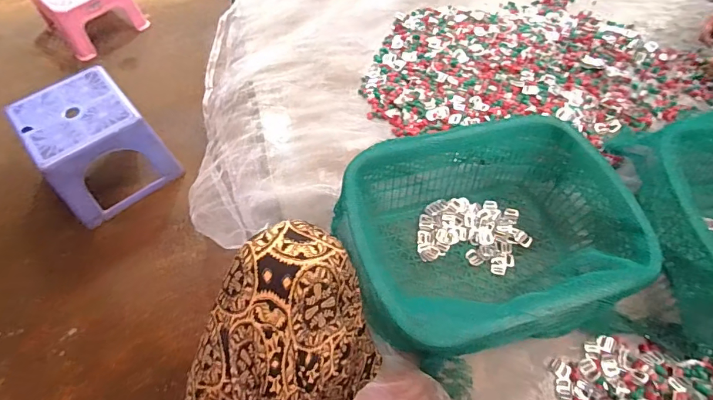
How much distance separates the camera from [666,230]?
757 mm

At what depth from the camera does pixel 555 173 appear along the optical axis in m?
0.83

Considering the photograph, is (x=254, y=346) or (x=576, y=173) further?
(x=576, y=173)

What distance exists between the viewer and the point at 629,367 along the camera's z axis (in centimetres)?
72.8

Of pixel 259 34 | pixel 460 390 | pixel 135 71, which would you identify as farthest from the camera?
pixel 135 71

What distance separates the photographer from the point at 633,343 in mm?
746

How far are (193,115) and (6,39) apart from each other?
0.77 m

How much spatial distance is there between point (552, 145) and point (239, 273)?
0.67 m

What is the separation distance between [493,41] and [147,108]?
0.94 m

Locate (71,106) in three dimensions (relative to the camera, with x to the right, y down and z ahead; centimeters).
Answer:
(-61.9, -20.4, 92.8)

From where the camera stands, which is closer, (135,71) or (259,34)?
(259,34)

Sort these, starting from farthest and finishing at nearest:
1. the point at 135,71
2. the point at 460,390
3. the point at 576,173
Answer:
the point at 135,71, the point at 576,173, the point at 460,390

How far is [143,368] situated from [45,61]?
3.564ft

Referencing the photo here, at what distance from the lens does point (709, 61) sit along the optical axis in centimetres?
106.6

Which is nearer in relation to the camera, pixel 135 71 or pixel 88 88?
pixel 88 88

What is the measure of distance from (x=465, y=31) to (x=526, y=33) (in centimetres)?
15.5

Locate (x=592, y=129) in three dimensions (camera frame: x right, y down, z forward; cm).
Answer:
(54.7, -16.2, 98.7)

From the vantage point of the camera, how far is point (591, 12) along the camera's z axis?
125.0 centimetres

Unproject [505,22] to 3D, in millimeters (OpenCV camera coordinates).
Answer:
(401, -479, 1149)

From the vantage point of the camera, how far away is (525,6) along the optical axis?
48.76 inches

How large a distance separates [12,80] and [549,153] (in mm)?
1559

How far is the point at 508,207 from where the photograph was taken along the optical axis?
2.950 feet

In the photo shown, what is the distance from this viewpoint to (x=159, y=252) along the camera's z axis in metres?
0.97
